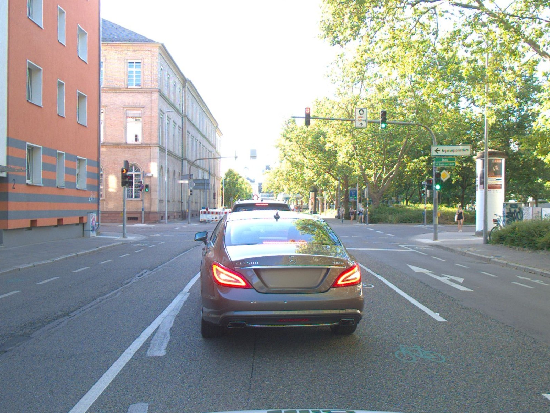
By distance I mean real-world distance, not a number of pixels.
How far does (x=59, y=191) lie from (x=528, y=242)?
1772cm

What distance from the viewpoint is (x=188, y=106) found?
59.3m

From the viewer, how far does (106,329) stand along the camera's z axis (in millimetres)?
7087

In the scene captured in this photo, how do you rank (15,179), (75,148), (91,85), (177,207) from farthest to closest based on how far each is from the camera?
1. (177,207)
2. (91,85)
3. (75,148)
4. (15,179)

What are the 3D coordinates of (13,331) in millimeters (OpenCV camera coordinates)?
(-3277, 1499, 7022)

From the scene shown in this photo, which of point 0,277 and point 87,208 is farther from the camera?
point 87,208

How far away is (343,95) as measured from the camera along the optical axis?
159ft

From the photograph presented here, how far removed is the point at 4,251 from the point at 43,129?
5.16 m

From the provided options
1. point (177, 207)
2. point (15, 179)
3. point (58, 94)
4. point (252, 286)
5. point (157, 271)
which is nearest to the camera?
point (252, 286)

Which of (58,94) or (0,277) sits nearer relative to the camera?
(0,277)

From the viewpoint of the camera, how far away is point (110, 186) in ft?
145

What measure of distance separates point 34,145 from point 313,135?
159ft

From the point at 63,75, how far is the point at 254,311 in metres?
19.9

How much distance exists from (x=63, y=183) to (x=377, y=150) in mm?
30802

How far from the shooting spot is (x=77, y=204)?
24.3 m

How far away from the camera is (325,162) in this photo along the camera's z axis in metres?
66.0

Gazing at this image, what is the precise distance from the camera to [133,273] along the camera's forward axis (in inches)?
509

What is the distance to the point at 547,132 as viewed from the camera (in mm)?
18002

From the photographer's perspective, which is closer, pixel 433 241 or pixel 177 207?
pixel 433 241

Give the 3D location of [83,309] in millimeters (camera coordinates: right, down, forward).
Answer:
(-2953, 1517, 8593)

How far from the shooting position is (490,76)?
67.4ft

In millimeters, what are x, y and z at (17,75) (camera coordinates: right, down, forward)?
(-8558, -4139, 18492)

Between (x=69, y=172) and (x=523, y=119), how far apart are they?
125 feet
